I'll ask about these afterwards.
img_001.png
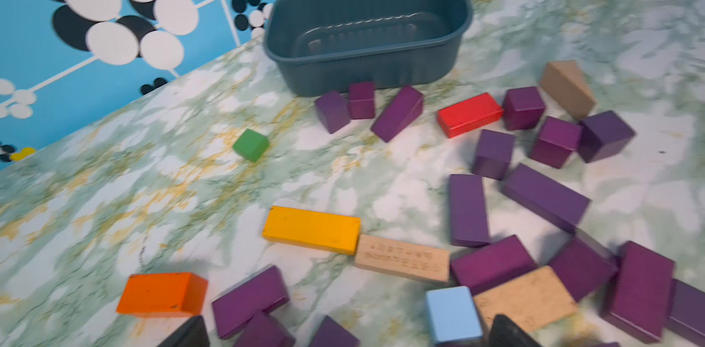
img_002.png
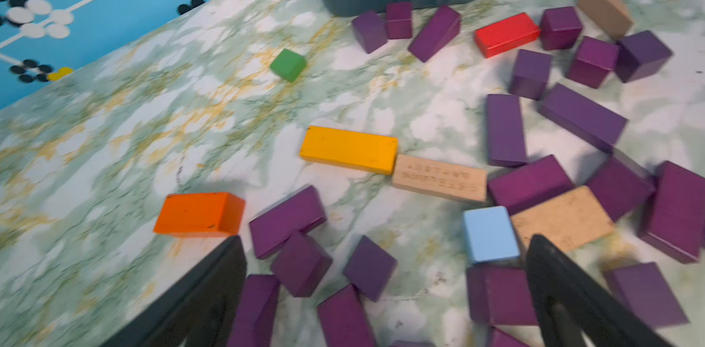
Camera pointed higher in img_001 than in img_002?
yes

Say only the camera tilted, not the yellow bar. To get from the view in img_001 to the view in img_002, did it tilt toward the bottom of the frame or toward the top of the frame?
toward the bottom of the frame

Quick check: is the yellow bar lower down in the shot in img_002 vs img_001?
no

